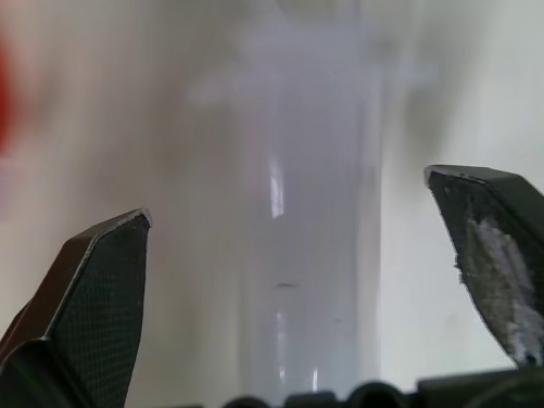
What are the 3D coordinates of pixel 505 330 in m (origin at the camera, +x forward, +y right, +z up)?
(0.078, 0.041, -0.022)

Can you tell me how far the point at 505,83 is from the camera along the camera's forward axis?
11.5 centimetres

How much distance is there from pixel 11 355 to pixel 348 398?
0.155ft

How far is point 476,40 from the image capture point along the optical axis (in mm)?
113

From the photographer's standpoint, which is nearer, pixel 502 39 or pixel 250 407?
pixel 250 407

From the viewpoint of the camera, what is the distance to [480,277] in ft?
0.275

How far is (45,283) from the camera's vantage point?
2.71 inches

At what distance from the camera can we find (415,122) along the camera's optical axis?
0.114 metres

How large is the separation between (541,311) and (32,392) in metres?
0.076

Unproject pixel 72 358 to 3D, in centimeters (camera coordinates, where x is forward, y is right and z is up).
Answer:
(6.4, -3.0, -2.3)

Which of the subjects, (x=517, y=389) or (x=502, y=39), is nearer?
(x=517, y=389)

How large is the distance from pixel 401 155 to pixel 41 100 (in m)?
0.113

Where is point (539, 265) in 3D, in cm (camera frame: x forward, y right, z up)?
(6.7, 4.0, -0.9)

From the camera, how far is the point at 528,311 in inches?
2.80

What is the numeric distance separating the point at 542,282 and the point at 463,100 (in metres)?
0.063

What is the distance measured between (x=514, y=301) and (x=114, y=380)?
0.070 meters

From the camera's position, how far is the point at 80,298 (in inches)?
2.68

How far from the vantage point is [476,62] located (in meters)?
0.114

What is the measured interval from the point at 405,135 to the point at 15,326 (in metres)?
0.097

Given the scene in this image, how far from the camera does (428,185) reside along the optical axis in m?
0.106
